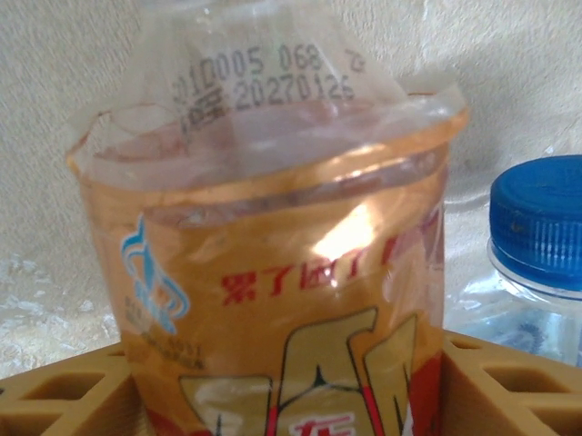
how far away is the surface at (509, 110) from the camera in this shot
It's about 9.4 cm away.
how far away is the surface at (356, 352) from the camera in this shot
It's about 5.2 cm away.
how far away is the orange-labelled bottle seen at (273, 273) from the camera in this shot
It's about 4.8 cm away.
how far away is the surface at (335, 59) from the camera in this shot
It's about 8.1 cm away.
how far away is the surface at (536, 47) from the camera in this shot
It's about 8.7 cm away.
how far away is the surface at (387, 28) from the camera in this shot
It's about 8.1 cm away.
